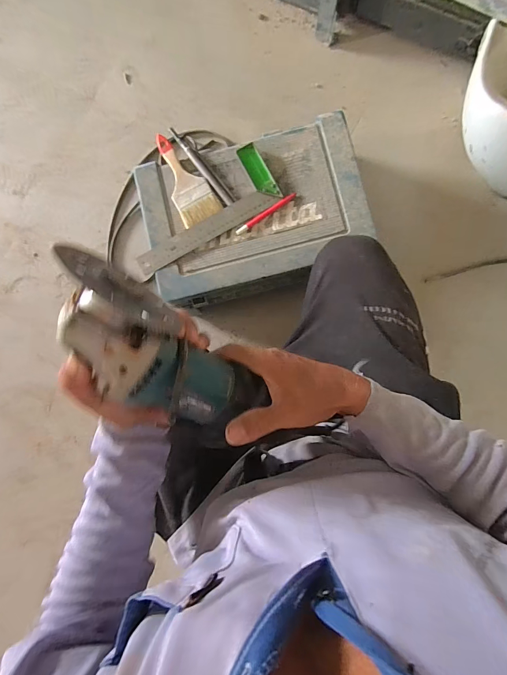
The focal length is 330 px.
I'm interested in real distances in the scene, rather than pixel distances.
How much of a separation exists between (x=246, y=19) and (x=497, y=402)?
103.0 centimetres

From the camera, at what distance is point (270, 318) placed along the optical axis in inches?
28.90

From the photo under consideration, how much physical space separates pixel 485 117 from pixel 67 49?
3.102ft

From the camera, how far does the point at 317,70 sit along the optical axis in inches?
29.83

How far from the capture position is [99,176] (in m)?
0.796

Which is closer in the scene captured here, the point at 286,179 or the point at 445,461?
the point at 445,461

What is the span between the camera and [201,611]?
198mm

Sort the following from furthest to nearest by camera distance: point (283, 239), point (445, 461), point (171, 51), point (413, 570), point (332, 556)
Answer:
point (171, 51)
point (283, 239)
point (445, 461)
point (332, 556)
point (413, 570)

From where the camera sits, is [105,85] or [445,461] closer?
[445,461]

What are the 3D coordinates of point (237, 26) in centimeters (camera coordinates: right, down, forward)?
(-3.7, -73.5, 77.4)

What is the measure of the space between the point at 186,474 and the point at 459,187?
789 mm

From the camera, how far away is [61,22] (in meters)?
0.812

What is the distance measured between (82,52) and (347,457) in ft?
3.549

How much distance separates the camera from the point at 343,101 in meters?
0.759

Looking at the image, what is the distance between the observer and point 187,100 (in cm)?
79.1

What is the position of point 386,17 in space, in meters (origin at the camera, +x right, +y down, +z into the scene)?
(0.291, -0.702, 0.719)

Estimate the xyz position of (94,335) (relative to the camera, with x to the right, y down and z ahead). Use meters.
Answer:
(-0.108, -0.001, 0.222)

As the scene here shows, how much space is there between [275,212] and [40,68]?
29.09 inches

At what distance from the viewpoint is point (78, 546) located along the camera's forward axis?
29.7 cm

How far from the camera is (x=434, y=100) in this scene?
28.89 inches

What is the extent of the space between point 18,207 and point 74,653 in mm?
899

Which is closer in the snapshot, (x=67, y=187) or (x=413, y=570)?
(x=413, y=570)

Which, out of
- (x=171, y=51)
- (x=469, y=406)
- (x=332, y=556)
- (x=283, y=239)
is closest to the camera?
(x=332, y=556)
